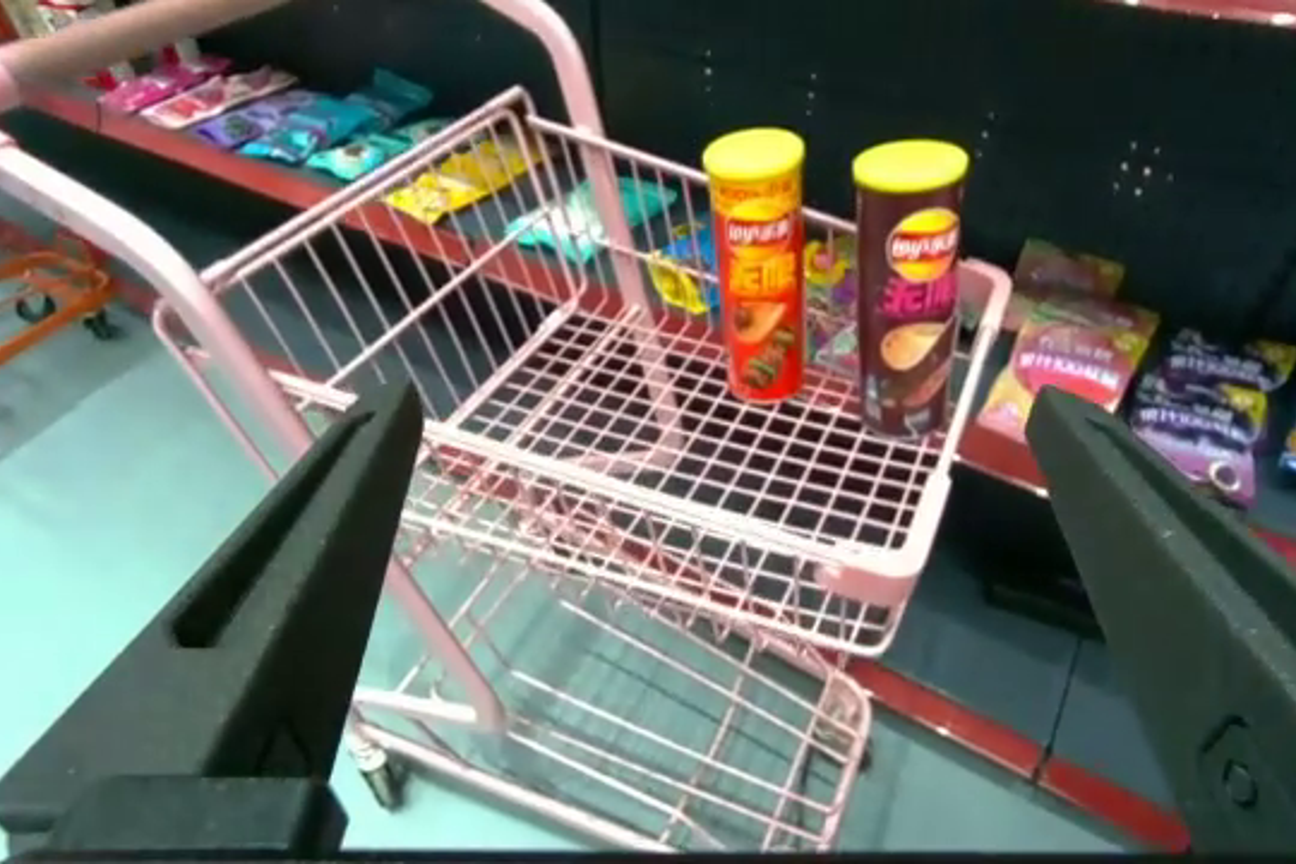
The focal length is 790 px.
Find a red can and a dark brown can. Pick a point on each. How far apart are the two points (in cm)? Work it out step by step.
Red can: pixel (762, 265), depth ≈ 57.0 cm
Dark brown can: pixel (908, 274), depth ≈ 50.9 cm
Difference across the image ≈ 9.1 cm
Depth difference = 57.0 − 50.9 = 6.1 cm
Total distance = √(difference across the image² + depth difference²) = √(9.1² + 6.1²) = 11.0 cm
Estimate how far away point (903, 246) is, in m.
0.50
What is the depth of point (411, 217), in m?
1.08
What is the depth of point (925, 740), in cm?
104.9
